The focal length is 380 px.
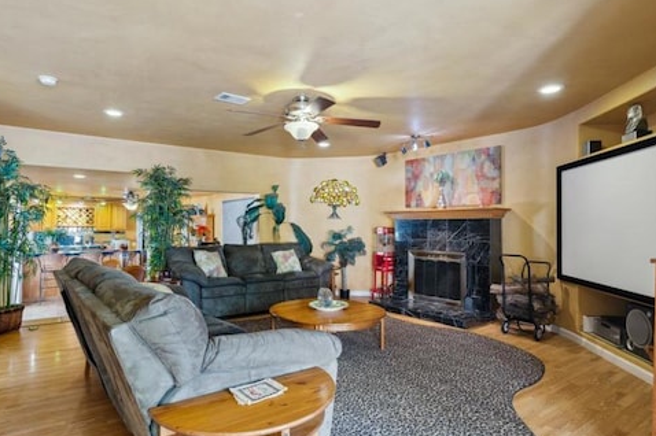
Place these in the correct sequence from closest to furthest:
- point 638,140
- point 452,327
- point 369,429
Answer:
point 369,429 < point 638,140 < point 452,327

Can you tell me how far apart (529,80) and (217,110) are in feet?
10.1

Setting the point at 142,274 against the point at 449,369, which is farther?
the point at 142,274

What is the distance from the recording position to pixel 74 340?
418 cm

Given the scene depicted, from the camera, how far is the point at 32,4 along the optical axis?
6.96ft

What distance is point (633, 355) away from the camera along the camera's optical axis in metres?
3.43

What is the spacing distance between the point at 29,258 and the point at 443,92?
17.0ft

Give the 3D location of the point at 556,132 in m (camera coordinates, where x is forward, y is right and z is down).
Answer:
(4.67, 2.75, -1.04)

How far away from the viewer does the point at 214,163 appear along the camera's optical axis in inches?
252

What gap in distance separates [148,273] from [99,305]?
4343 millimetres

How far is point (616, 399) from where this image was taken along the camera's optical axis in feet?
9.39

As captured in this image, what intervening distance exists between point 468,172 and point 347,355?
3434 mm

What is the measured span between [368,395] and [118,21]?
308 cm

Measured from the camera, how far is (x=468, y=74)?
10.6 ft

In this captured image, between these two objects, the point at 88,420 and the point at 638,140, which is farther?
the point at 638,140

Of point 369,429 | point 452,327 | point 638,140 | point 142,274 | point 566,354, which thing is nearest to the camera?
point 369,429

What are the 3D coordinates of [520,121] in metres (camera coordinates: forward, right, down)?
(4.71, 2.35, -1.19)

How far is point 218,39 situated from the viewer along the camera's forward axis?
2.56 meters

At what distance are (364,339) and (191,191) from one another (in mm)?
3765

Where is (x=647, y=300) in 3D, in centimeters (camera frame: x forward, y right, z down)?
(312, 255, 67)

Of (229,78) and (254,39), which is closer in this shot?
(254,39)

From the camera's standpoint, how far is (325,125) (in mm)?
4893

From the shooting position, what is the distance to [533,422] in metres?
2.51
